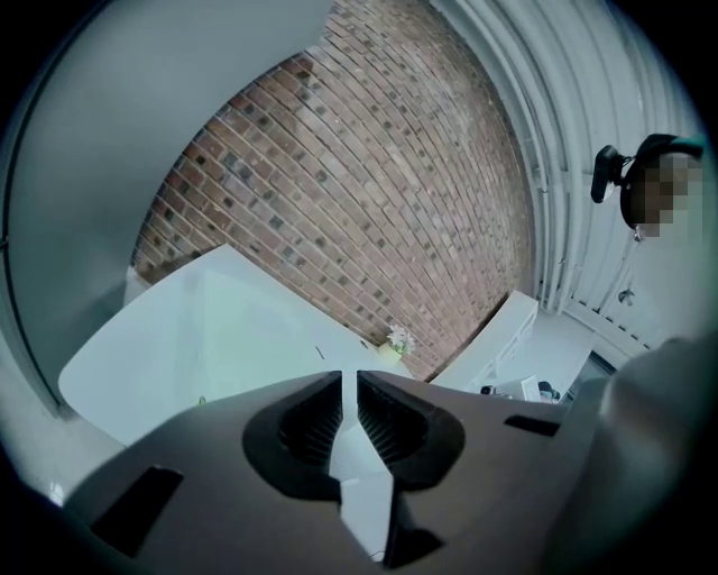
[request] Quick one: the point at x=425, y=376 nearer the lens than the point at x=269, y=252? Yes or no?
[reply] No
[request] If I drew a straight line from the point at x=316, y=318 to the point at x=407, y=162, how long would it be? Use a full sentence.
[reply] The vector from the point at x=316, y=318 to the point at x=407, y=162 has a length of 772 millimetres.
[request] What distance separates the point at x=407, y=162 from the camera? Use a full sentence.
[reply] The distance between the lens and the point at x=407, y=162 is 619 millimetres.
[request] Does the point at x=507, y=271 lie beyond 2000 millimetres of the camera? Yes or no?
[reply] No
[request] Depth comparison between the point at x=316, y=318 and the point at x=278, y=212: which is farther? Use a full sentence.
[reply] Depth comparison of the point at x=316, y=318 and the point at x=278, y=212: the farther is the point at x=316, y=318.
[request] depth of the point at x=268, y=261
Tell me briefly.
[reply] The depth of the point at x=268, y=261 is 616 millimetres.
